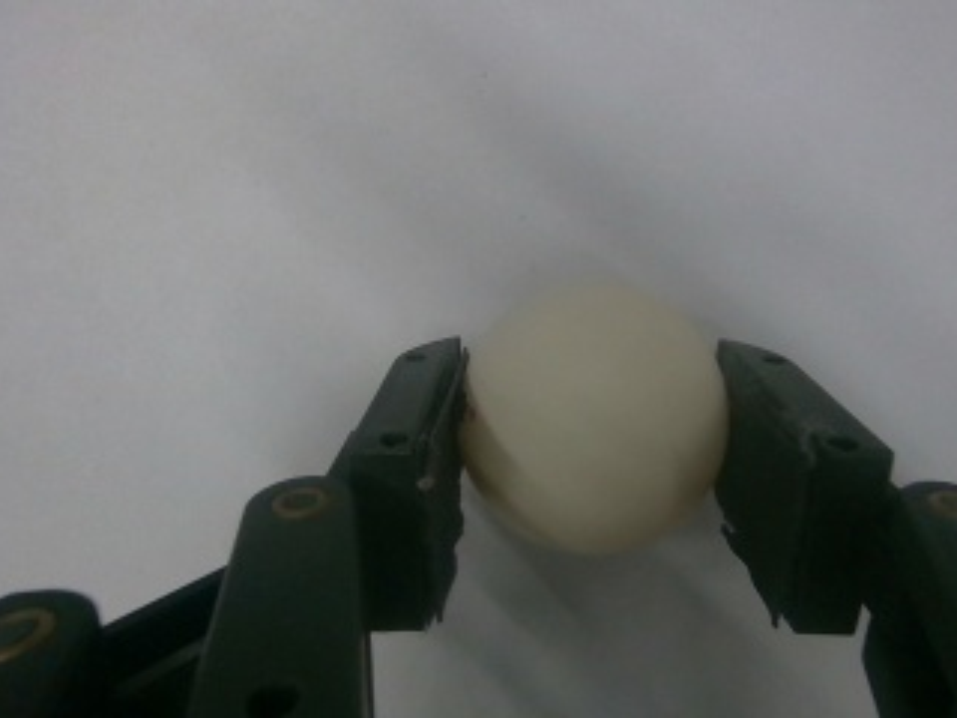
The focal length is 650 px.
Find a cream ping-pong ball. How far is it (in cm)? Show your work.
Pixel: (590, 438)
Opposite edges: (465, 418), (725, 418)
Apparent size = 725 - 465 = 260 px
Actual size ≈ 3.5 cm
Distance from the camera = focal length * actual size / apparent size = 650 * 3.5 / 260 = 8.8 cm
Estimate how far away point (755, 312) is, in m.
0.13
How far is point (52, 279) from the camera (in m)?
0.12
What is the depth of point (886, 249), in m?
0.13
